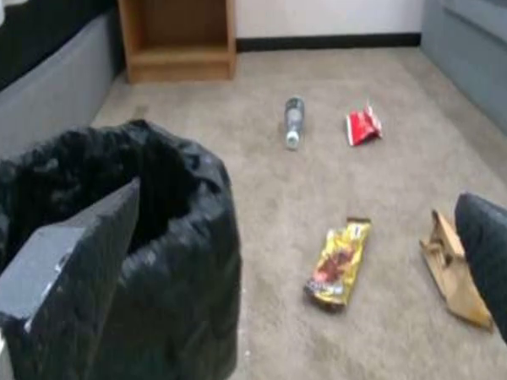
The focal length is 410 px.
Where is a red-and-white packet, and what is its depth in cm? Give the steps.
Position in the image: (363, 126)
Endpoints: (347, 131), (377, 119)
Size in the image = √((377 − 347)² + (131 − 119)²) = 32 px
True size ≈ 8.7 cm
Depth = focal length × true size ÷ size in the image = 410 × 8.7 ÷ 32 = 111.5 cm
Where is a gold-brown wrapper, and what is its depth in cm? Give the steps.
Position in the image: (340, 263)
Endpoints: (320, 254), (359, 267)
Size in the image = √((359 − 320)² + (267 − 254)²) = 41 px
True size ≈ 7.4 cm
Depth = focal length × true size ÷ size in the image = 410 × 7.4 ÷ 41 = 74.0 cm
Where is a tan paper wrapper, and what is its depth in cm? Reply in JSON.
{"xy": [455, 278], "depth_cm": 67.1}
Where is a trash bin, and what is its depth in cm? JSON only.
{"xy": [166, 307], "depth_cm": 34.1}
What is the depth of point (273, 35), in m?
1.831
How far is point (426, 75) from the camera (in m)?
1.546
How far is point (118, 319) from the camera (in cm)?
32.2
